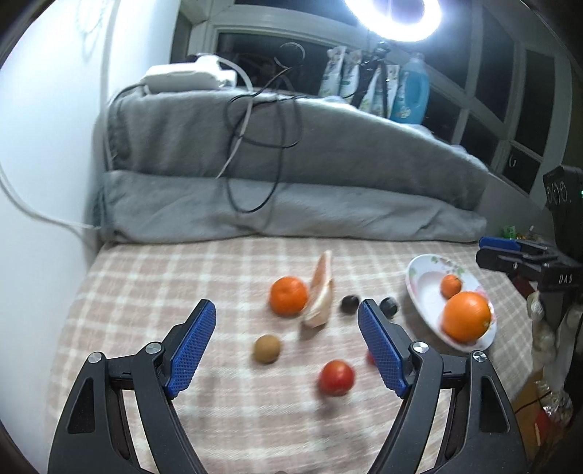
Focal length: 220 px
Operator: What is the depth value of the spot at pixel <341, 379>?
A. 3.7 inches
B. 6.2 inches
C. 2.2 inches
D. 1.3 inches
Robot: B. 6.2 inches
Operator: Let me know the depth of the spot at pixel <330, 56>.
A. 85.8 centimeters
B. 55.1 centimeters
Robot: B. 55.1 centimeters
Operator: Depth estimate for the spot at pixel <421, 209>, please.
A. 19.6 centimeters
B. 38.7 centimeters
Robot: B. 38.7 centimeters
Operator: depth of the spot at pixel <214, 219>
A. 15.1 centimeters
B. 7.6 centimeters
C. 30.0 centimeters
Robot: C. 30.0 centimeters
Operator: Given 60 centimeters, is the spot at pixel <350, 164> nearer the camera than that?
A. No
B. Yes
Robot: B. Yes
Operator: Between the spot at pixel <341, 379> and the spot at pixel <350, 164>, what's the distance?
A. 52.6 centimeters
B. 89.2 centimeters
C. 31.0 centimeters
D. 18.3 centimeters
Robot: C. 31.0 centimeters
